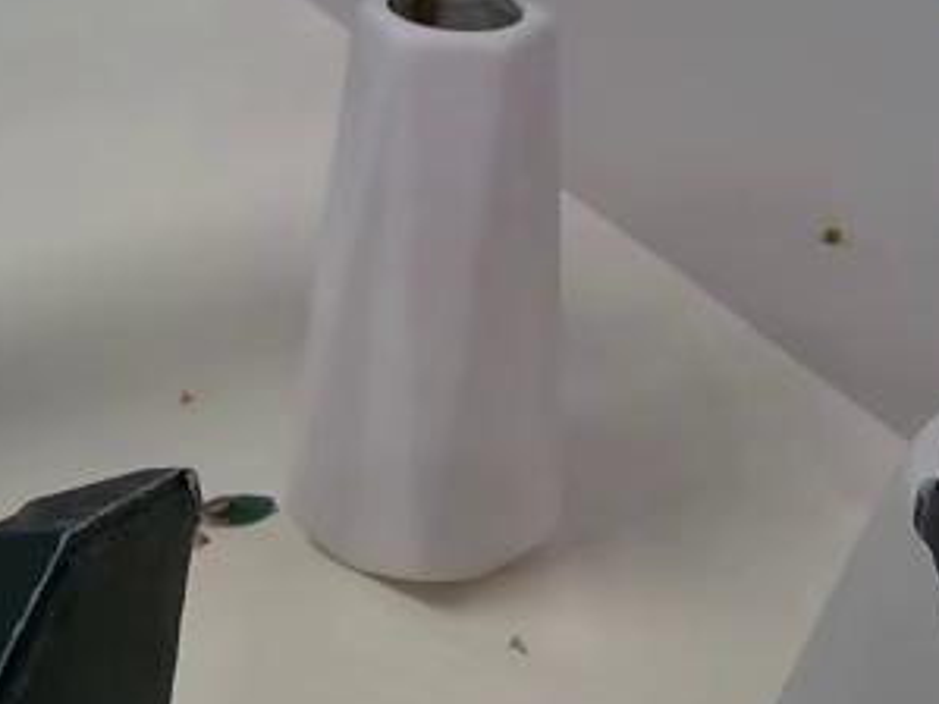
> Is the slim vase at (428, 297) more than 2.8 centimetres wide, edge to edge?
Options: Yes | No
Yes
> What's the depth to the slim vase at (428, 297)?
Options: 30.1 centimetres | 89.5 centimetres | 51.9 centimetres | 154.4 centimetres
30.1 centimetres
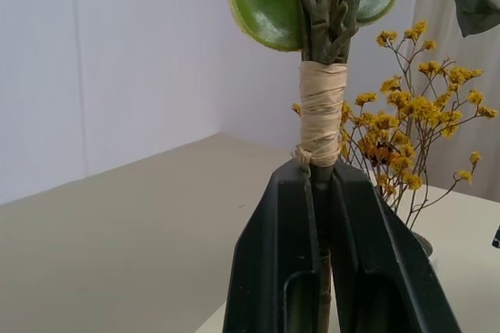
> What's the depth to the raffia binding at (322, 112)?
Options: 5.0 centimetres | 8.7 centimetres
8.7 centimetres
